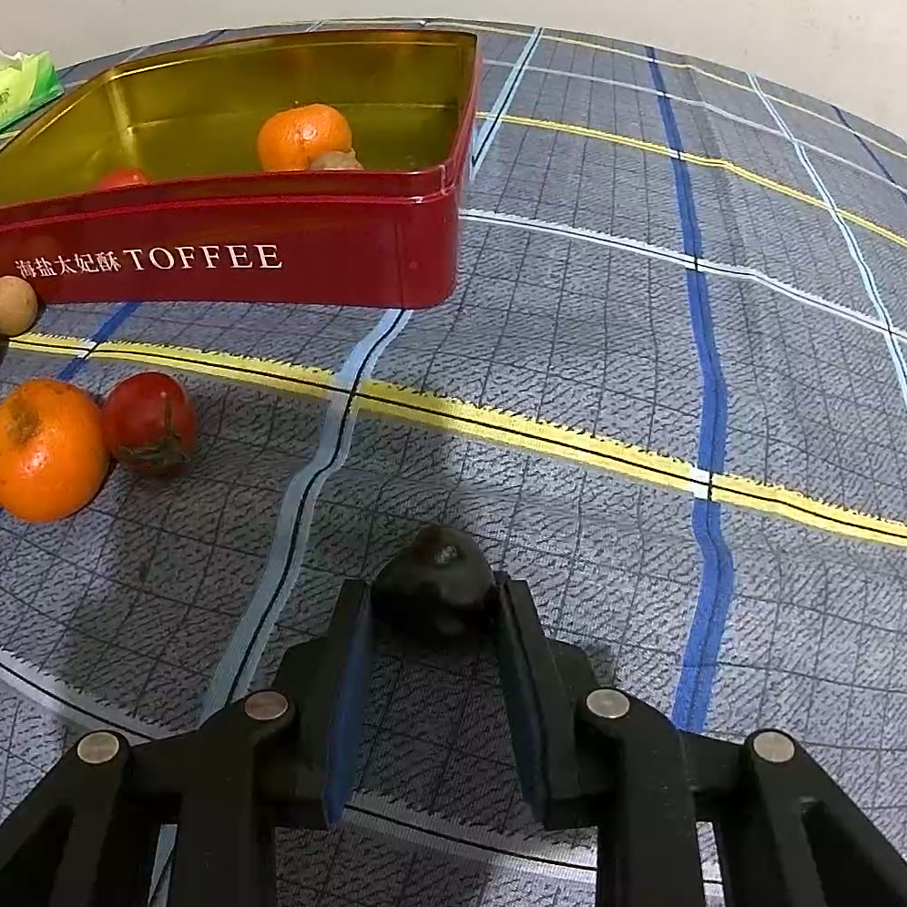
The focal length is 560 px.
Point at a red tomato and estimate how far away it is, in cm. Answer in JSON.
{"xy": [149, 423], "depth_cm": 13.2}
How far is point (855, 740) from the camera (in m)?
0.10
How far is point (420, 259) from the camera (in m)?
0.17
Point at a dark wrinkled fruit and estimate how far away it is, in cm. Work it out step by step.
Location: (437, 587)
Edges: (375, 581), (494, 586)
Apparent size = sqrt((494 - 375)**2 + (586 - 581)**2) = 119 px
Actual size ~ 2.5 cm
Distance from the camera = focal length * actual size / apparent size = 560 * 2.5 / 119 = 11.8 cm
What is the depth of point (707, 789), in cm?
6.2
